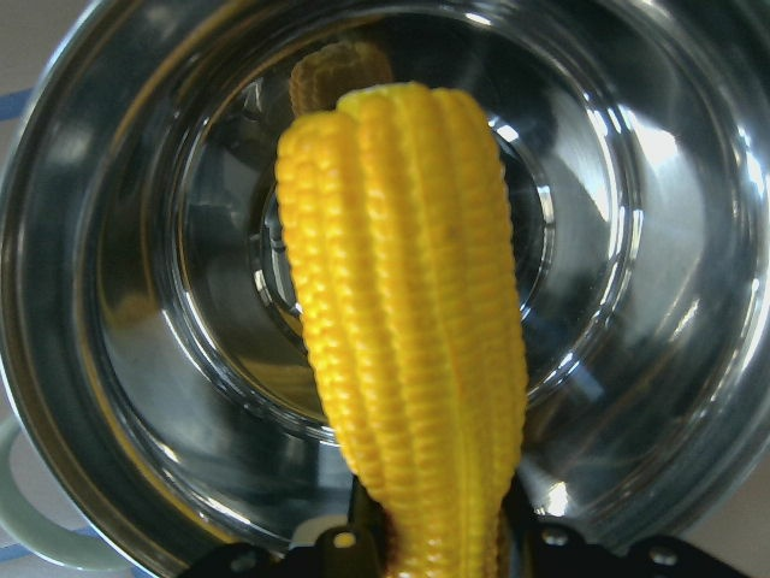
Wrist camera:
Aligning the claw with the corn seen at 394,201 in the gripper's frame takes 1 cm left and 8 cm up.
